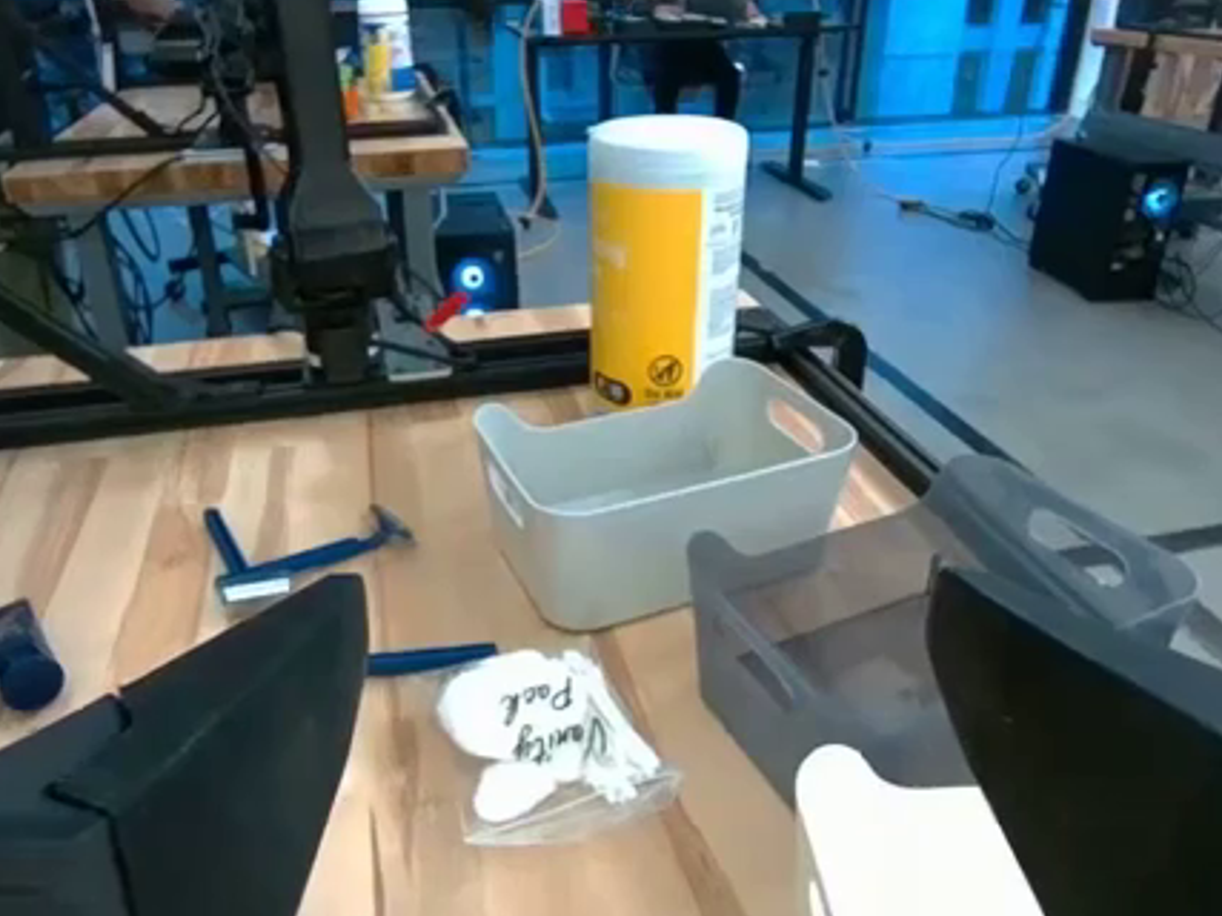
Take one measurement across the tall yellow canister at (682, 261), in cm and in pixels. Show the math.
Actual size ≈ 10.0 cm
Edge pixels: (593, 261), (739, 261)
Size in pixels = 739 - 593 = 146 px
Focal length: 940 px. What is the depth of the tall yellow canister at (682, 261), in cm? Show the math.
Distance = focal length * actual size / size in pixels = 940 * 10.0 / 146 = 64.4 cm
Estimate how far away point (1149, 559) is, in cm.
41.5
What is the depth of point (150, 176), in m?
1.586
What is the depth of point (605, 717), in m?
0.419
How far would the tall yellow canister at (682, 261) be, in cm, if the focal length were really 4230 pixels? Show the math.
Distance = focal length * actual size / size in pixels = 4230 * 10.0 / 146 = 289.7 cm
